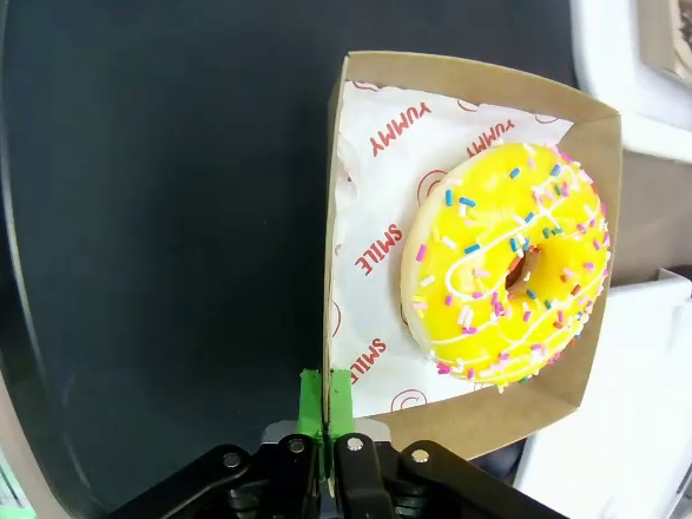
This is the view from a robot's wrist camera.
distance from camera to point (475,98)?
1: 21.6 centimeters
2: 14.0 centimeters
2: 14.0 centimeters
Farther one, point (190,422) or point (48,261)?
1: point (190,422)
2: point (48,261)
1: point (190,422)
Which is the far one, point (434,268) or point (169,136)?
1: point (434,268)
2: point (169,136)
2: point (169,136)
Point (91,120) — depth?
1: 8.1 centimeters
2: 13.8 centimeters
2: 13.8 centimeters
